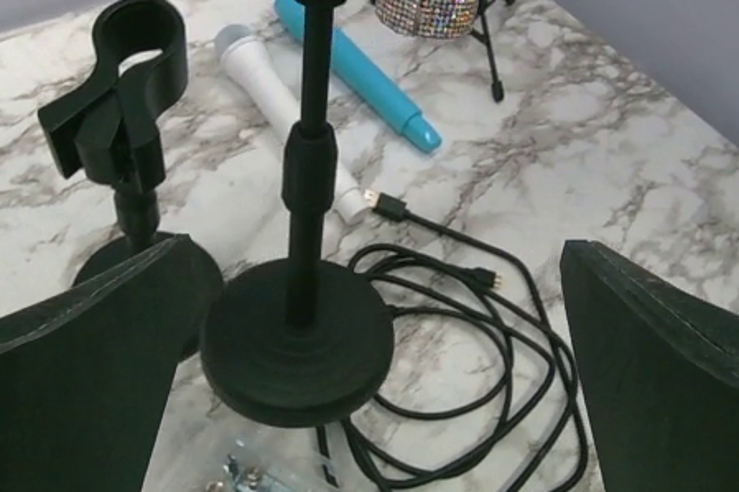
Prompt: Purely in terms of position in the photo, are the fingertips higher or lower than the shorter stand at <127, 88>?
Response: lower

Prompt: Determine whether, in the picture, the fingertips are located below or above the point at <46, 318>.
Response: above

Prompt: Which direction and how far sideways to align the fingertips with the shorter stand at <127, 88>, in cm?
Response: 12.7 centimetres to the left

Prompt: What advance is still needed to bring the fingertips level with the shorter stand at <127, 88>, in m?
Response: 0.145 metres

